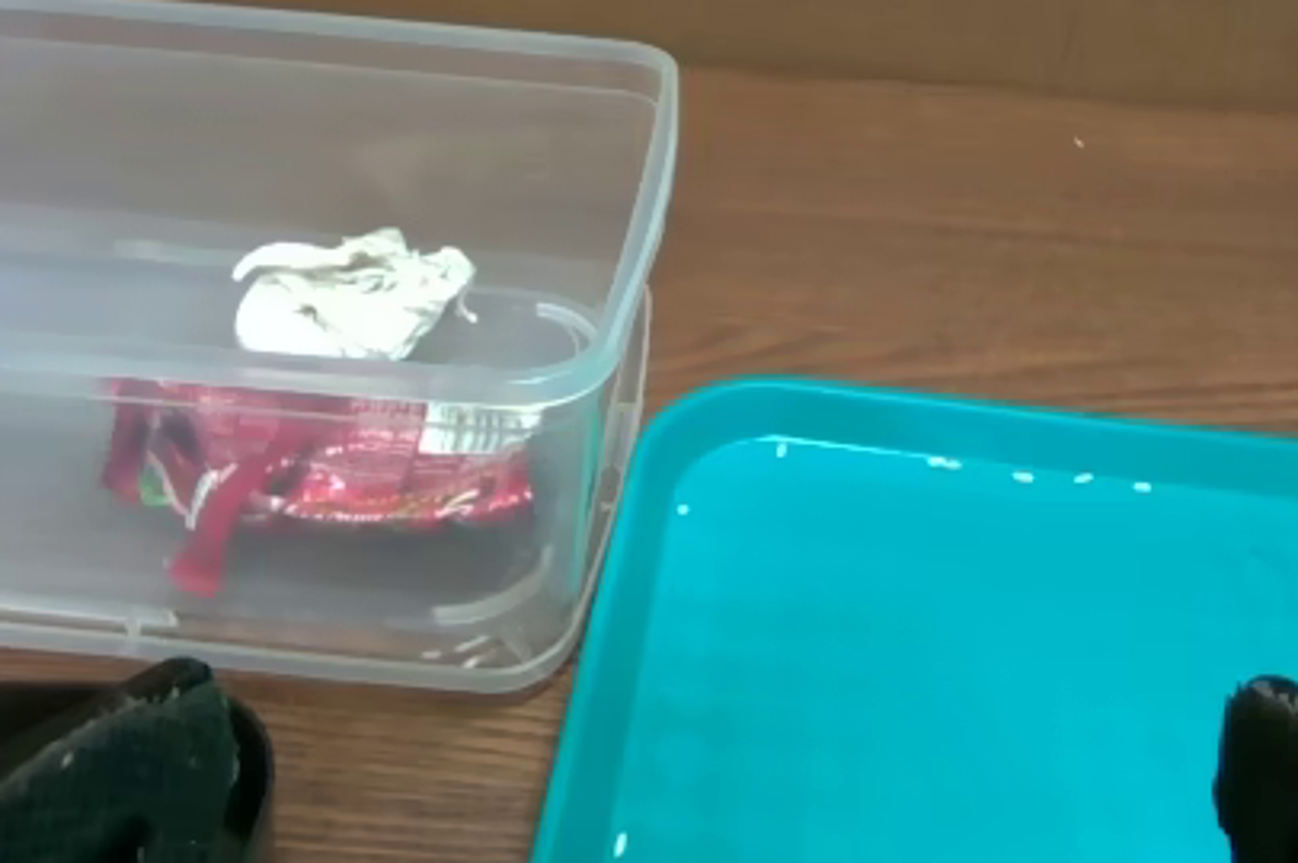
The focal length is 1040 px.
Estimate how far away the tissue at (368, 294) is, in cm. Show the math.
Real size ~ 7.2 cm
Endpoints: (244, 294), (461, 294)
Apparent size = 461 - 244 = 217 px
Depth = focal length * real size / apparent size = 1040 * 7.2 / 217 = 34.5 cm
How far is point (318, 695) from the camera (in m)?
0.266
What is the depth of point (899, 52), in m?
0.603
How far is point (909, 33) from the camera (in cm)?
59.7
